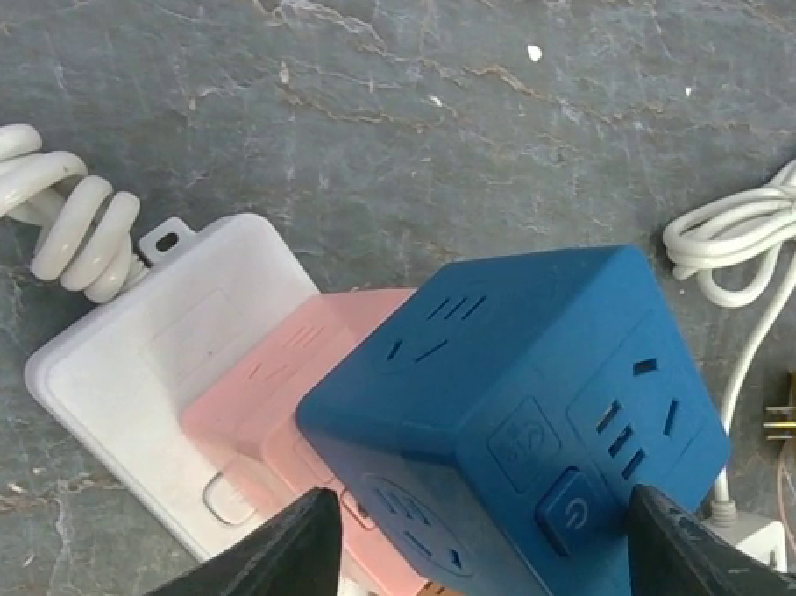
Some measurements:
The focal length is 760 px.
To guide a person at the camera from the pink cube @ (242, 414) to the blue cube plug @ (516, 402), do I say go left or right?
right
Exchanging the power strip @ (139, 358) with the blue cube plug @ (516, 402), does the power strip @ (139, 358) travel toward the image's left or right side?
right
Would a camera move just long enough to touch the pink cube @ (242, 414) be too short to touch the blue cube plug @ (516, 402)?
no
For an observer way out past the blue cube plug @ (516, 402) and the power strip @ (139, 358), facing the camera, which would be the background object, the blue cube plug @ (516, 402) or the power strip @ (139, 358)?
the blue cube plug
